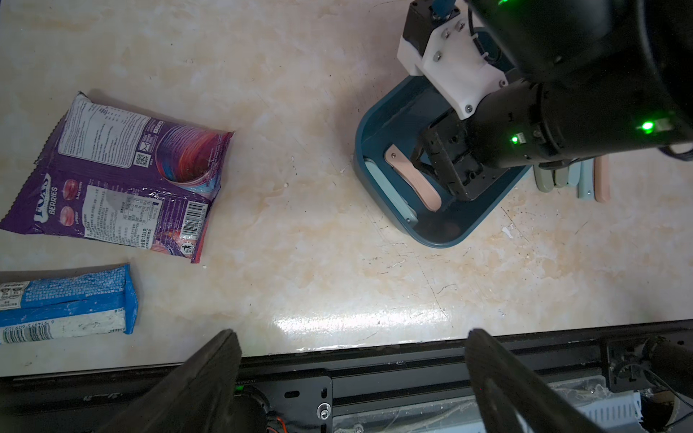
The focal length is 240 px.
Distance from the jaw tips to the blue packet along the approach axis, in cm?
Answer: 9.6 cm
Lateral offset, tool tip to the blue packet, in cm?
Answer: left: 25.6 cm
